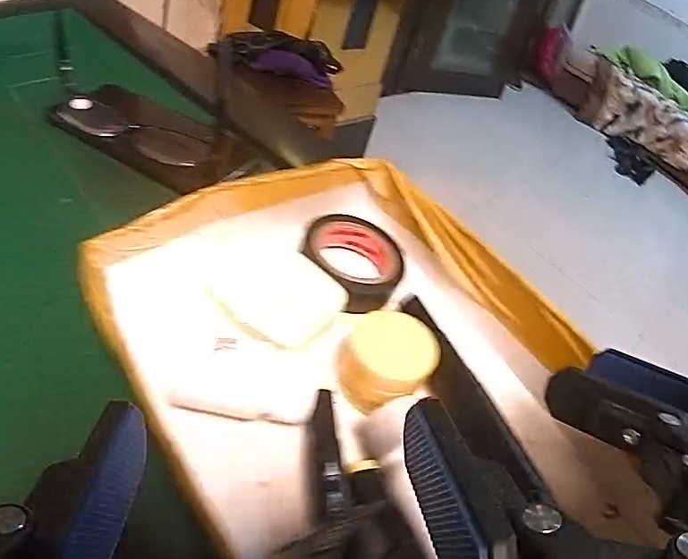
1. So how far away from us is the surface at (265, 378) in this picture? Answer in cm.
21.8 centimeters.
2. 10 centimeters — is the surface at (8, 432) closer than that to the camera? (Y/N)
N.
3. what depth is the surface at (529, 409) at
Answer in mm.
273 millimeters.
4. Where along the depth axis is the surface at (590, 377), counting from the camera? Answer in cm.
17.2 centimeters.
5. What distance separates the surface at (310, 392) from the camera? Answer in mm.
230 millimeters.
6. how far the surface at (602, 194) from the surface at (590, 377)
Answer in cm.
282.2 centimeters.
